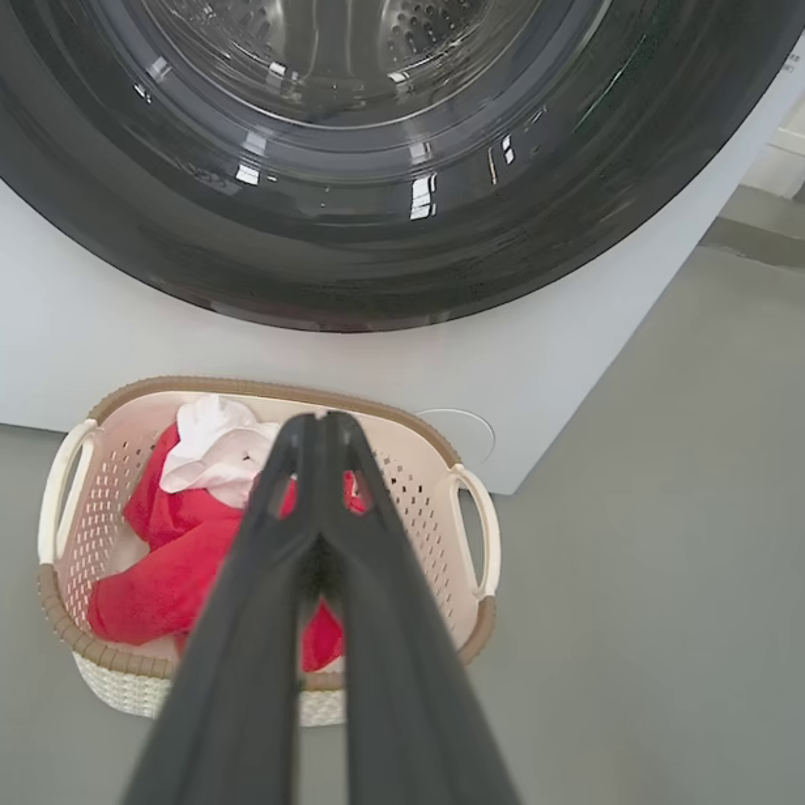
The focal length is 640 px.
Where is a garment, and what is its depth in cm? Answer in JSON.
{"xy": [216, 460], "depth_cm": 45.6}
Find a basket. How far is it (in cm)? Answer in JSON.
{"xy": [88, 541], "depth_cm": 44.9}
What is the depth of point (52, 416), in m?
0.557
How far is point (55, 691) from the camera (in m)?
0.434
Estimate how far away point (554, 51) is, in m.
0.382
